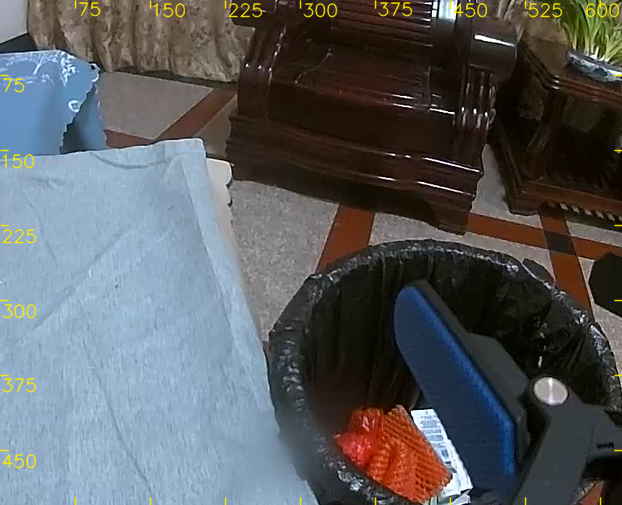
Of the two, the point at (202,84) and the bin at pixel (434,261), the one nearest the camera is the bin at pixel (434,261).
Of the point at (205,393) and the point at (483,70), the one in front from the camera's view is the point at (205,393).
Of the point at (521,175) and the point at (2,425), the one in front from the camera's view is the point at (2,425).
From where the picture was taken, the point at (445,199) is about 4.9 feet away.
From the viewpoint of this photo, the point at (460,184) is 4.7 feet away.
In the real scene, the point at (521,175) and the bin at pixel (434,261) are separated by 4.2 feet, point to point.
